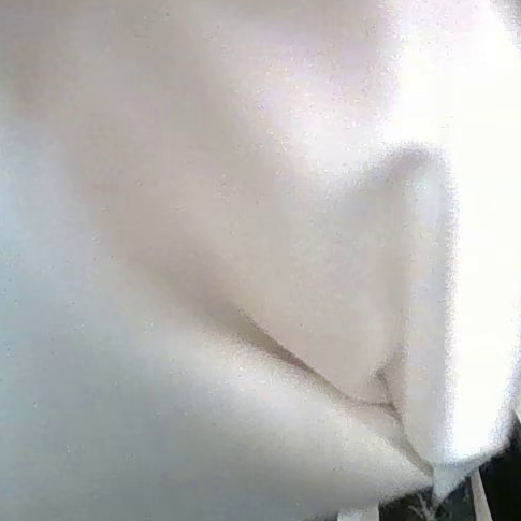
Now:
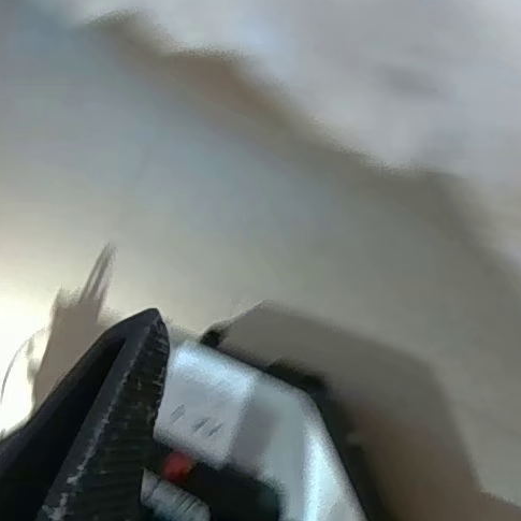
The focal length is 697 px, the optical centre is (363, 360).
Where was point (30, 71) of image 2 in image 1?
out of view
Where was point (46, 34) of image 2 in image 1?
out of view
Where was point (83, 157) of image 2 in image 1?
out of view
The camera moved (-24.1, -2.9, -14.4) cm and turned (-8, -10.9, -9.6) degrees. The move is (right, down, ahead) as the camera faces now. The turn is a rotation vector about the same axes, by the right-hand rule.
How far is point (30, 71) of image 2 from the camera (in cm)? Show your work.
Same point in image 1: out of view, so can't triangulate
Estimated depth ≈ 123.2 cm
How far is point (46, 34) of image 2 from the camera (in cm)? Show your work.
Same point in image 1: out of view, so can't triangulate
Estimated depth ≈ 121.9 cm
